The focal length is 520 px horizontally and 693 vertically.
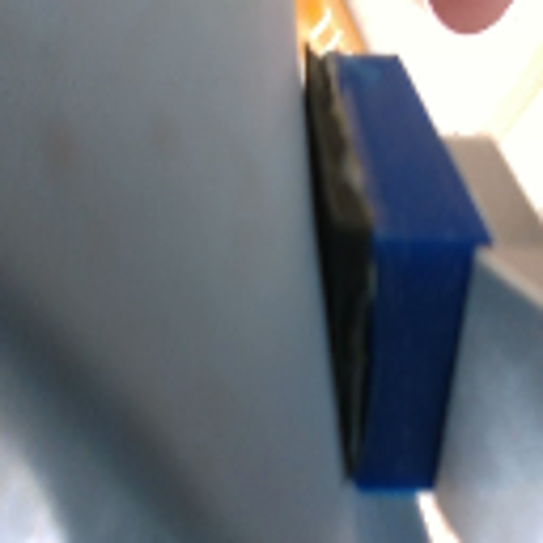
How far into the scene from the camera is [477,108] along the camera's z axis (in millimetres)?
493

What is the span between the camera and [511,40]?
0.474 m

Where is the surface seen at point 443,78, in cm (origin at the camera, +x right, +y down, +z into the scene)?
(15.7, -13.1, 48.5)

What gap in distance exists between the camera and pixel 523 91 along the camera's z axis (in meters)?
0.488

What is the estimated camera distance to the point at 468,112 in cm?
49.4

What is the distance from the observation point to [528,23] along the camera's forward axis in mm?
468

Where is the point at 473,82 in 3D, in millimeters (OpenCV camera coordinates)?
(184, -129, 486)

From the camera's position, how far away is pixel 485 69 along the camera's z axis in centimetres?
48.2

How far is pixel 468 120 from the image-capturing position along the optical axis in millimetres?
497

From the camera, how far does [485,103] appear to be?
492 mm

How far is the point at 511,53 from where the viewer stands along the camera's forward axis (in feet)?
1.564
